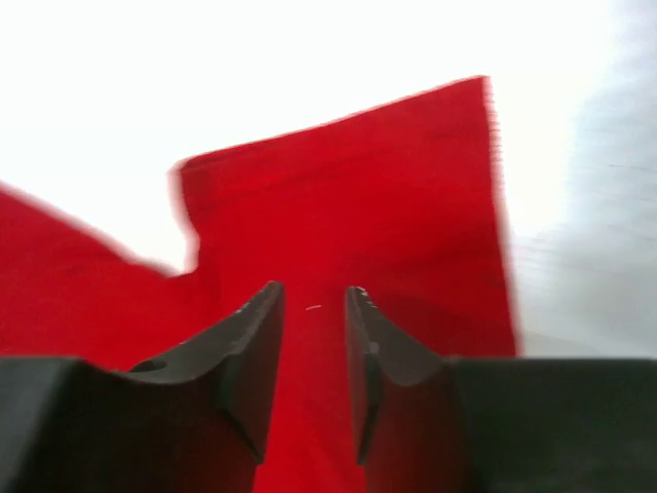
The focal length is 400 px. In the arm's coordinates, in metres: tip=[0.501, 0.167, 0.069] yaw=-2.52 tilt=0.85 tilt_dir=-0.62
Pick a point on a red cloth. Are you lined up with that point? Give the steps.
Red cloth: pixel (373, 200)
Spot straight below the gripper: (354, 275)
Gap right in the image ≈ 0.009 m
Gap up in the image ≈ 0.037 m
Image right, in the arm's axes = (cos(yaw), sin(yaw)) = (cos(-2.52), sin(-2.52)) = (-0.813, -0.582)
Image up, in the arm's axes = (-sin(yaw), cos(yaw)) = (0.582, -0.813)
Move = gap right × image right + gap up × image up = 0.009 × (-0.813, -0.582) + 0.037 × (0.582, -0.813) = (0.014, -0.035) m
New position = tip + move = (0.501, 0.167) + (0.014, -0.035) = (0.515, 0.132) m
Distance to move = √(0.014² + (-0.035)²) = 0.038 m
Lined up (within 0.02 m)? 0.038 ≥ 0.02, so no
